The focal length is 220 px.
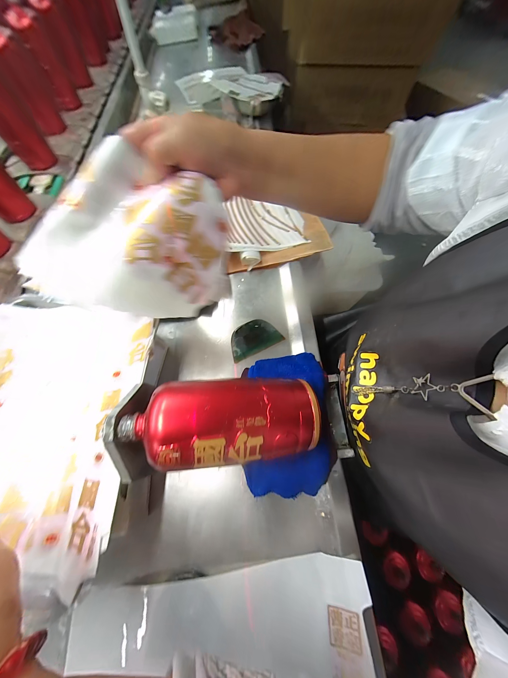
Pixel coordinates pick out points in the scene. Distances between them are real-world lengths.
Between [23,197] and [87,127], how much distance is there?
35.8 centimetres

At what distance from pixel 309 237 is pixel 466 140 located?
0.890 ft

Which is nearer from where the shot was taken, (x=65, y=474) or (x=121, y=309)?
(x=121, y=309)

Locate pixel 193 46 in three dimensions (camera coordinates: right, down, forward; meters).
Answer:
(-0.307, -1.487, 1.109)

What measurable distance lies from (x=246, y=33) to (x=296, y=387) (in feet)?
6.01

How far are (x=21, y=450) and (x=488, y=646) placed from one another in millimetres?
460

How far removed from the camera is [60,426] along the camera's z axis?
0.28 metres

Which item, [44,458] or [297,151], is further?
[44,458]

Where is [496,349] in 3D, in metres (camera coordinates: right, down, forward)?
(0.148, 0.006, 0.133)

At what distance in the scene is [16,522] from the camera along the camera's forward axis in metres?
0.24

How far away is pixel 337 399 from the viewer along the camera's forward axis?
309mm

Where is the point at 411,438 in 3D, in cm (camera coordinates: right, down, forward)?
(11.8, 7.5, 16.4)

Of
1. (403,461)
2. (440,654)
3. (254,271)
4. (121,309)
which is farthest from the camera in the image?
(440,654)

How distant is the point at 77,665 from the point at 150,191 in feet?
1.57

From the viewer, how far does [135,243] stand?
0.20 metres

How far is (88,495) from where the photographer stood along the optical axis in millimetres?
234

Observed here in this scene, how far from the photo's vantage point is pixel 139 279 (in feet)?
0.67

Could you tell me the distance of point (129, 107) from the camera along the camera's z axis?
721 millimetres

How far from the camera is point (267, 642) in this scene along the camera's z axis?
0.759 feet

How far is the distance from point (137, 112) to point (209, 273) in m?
0.93

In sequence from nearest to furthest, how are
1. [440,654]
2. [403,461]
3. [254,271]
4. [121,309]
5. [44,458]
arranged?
[403,461]
[121,309]
[44,458]
[254,271]
[440,654]

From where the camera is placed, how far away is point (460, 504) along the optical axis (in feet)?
0.46

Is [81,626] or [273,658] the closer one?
[273,658]
